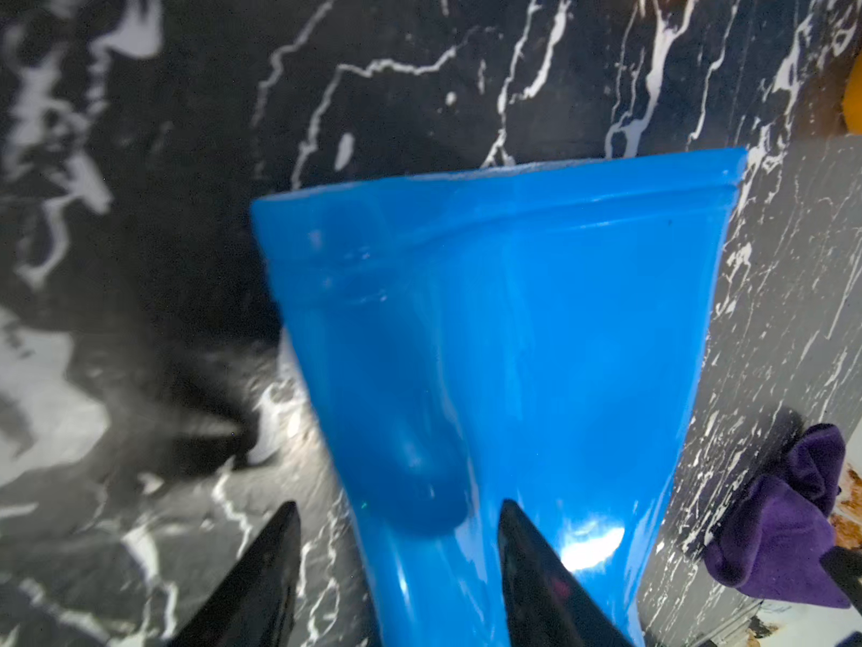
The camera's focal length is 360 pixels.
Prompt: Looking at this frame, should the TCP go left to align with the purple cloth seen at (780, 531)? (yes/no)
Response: No.

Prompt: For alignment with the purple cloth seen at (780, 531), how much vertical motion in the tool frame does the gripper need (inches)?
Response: down: 8.9

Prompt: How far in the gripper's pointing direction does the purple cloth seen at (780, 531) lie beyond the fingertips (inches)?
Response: 5.9

